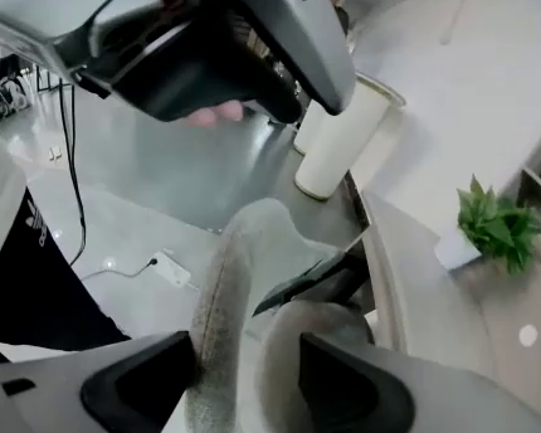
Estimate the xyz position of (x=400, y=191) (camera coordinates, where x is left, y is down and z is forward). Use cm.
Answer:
(-72.2, -15.0, 98.7)

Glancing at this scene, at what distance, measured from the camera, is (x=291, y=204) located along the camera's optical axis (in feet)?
3.702

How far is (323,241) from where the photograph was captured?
0.999m

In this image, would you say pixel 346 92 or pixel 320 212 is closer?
pixel 346 92

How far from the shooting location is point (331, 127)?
1.043m

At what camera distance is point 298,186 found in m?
1.291

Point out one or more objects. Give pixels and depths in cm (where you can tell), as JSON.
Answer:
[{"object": "fuzzy grey backrest", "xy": [217, 340]}, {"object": "white power strip", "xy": [162, 262], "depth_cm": 81.0}]

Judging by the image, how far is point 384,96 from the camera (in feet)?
2.780

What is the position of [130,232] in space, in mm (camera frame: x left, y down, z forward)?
(718, 63, 817)

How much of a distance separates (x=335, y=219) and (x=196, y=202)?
0.825 metres

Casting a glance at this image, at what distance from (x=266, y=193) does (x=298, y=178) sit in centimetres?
29.9

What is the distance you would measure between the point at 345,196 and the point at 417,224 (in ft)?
3.278

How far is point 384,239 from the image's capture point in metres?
0.362

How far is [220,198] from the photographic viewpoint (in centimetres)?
95.4

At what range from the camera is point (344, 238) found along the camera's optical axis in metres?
1.084

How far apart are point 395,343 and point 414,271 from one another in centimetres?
15.1

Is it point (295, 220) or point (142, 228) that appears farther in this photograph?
point (295, 220)
